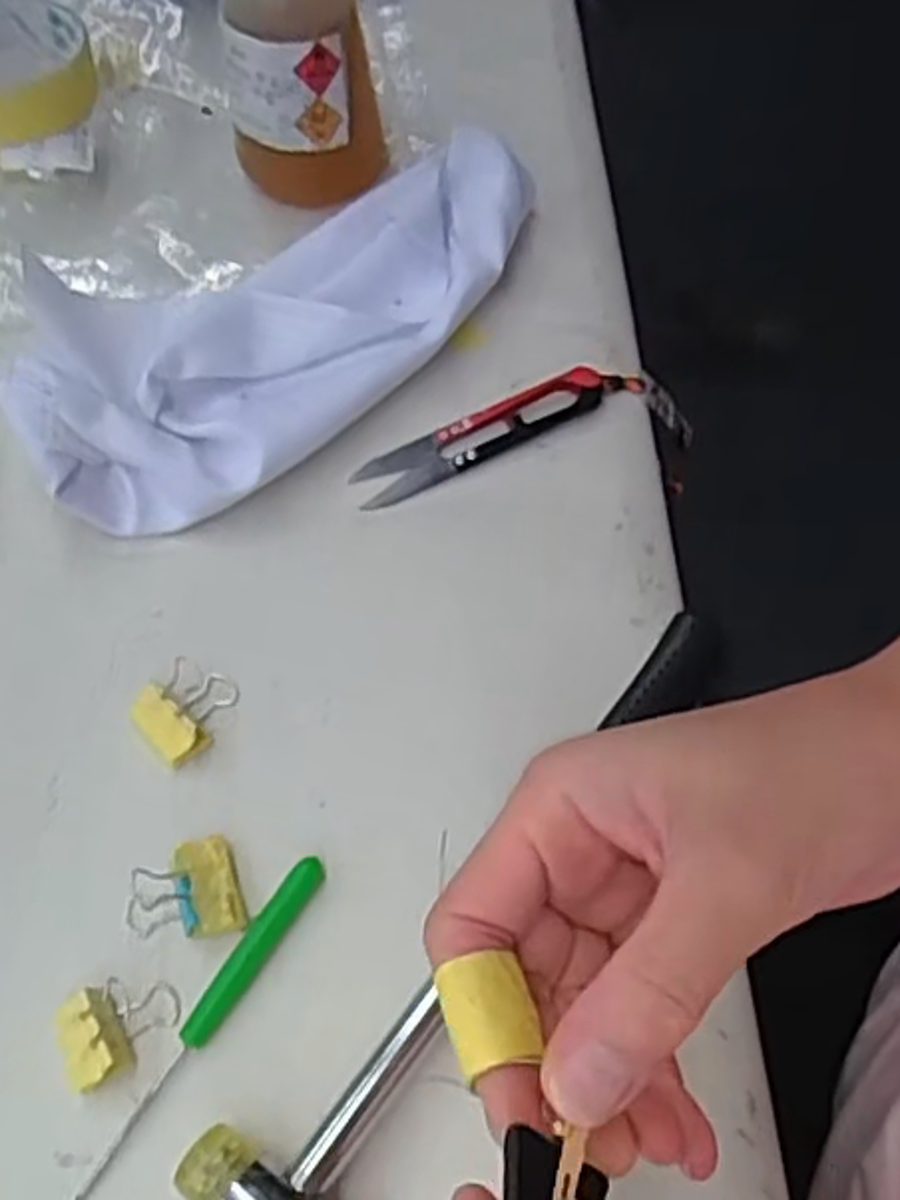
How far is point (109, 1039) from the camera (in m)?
0.336
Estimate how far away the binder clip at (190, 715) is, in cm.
38.5
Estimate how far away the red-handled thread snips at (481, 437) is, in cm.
44.1
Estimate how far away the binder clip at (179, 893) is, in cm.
35.7
